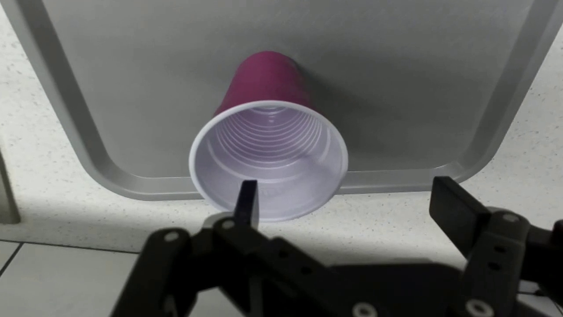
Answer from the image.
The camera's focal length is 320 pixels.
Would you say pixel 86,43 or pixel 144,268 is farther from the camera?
I'd go with pixel 86,43.
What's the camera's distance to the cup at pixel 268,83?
The cup at pixel 268,83 sits about 18.4 centimetres away.
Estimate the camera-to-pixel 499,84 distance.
It's about 29.5 centimetres away.
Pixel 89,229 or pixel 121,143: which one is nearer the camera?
The nearer one is pixel 121,143.
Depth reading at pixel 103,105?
It's 28.9 centimetres away.
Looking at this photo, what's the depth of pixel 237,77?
23.1 centimetres from the camera.
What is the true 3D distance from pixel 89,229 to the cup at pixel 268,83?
About 34.0 centimetres.
